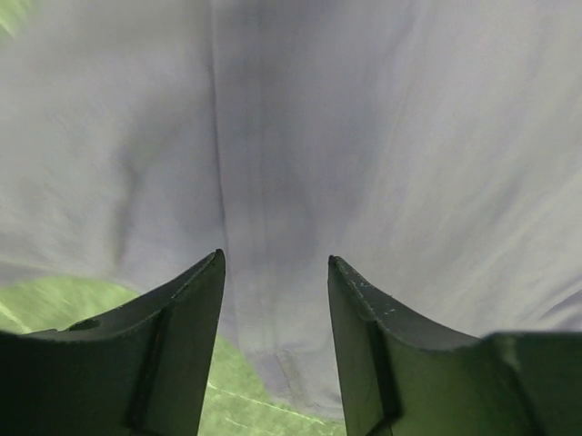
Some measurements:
The lateral correction needed for the cloth at (395, 136) is to the right.
Along the camera's viewing axis, the cloth at (395, 136) is 0.175 meters out.
